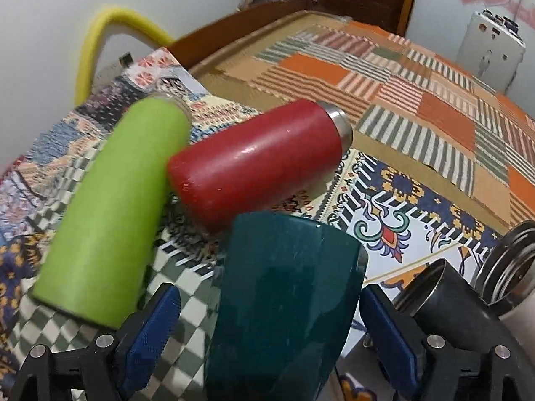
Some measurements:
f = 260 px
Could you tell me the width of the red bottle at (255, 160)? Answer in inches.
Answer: About 2.2 in
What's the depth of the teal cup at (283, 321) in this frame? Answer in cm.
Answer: About 8.8 cm
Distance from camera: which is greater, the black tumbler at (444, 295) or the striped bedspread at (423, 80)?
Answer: The striped bedspread
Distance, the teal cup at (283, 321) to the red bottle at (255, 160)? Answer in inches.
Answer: About 3.6 in
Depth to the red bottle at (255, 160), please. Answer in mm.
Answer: About 145 mm
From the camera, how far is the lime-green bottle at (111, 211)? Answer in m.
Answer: About 0.124 m
